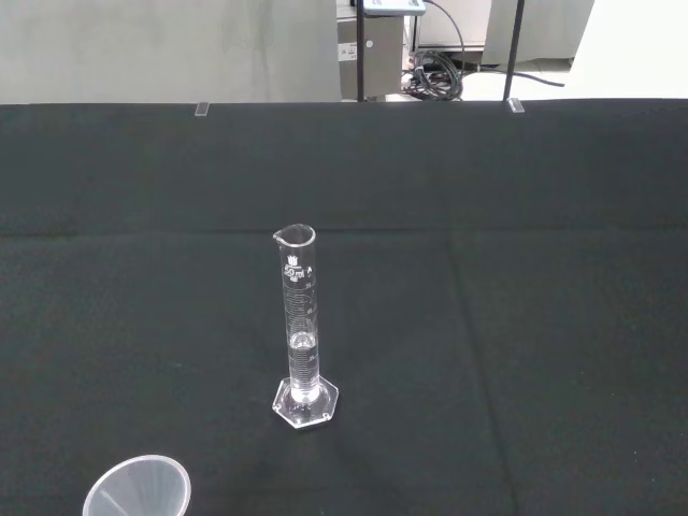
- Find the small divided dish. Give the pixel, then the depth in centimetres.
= no small divided dish in this image
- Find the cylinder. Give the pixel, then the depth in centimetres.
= (299, 323), 52.8 cm
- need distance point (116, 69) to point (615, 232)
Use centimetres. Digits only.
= 155.8
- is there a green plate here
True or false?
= false
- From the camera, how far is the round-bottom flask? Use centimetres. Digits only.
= not visible
